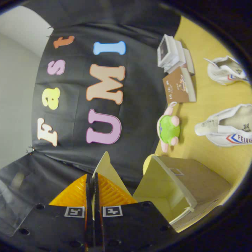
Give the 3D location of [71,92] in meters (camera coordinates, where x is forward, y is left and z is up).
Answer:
(0.907, 0.465, 0.354)

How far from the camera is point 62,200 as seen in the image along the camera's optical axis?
6.4 centimetres

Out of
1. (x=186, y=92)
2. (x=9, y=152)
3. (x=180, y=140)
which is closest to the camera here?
(x=186, y=92)

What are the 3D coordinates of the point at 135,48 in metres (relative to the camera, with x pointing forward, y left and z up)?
(0.779, -0.147, 0.760)

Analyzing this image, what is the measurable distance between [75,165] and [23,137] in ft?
2.839

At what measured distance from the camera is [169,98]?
0.641 m

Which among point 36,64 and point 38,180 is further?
point 36,64

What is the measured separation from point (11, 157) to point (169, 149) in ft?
5.637

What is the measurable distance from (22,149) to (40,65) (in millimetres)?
1268

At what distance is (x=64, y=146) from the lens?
1.030 m

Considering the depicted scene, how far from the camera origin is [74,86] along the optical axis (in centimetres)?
89.1

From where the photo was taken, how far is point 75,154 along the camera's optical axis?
101.9 centimetres

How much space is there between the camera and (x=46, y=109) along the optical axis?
96.0 cm

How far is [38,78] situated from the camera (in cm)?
88.0

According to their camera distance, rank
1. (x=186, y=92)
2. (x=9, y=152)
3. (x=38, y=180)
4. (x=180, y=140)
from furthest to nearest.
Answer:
(x=9, y=152)
(x=38, y=180)
(x=180, y=140)
(x=186, y=92)

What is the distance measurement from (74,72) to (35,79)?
52.5 centimetres

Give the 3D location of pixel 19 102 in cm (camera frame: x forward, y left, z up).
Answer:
(92.1, 126.5, 36.3)

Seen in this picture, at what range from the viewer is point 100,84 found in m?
0.884

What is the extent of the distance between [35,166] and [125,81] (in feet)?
4.323

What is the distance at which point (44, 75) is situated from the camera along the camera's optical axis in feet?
2.847

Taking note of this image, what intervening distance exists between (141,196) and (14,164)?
1.380m

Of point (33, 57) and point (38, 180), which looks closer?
point (38, 180)

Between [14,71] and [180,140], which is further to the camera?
[14,71]
